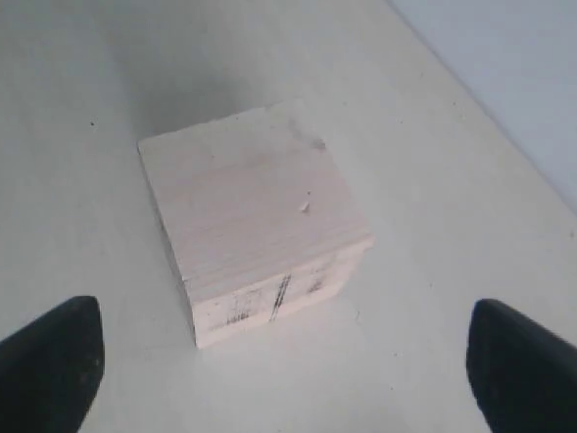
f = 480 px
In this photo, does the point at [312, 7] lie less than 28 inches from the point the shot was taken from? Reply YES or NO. YES
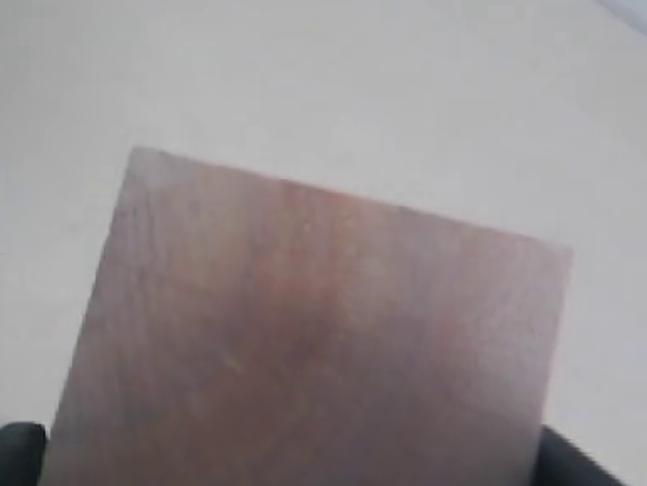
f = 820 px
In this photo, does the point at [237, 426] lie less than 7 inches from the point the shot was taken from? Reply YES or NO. YES
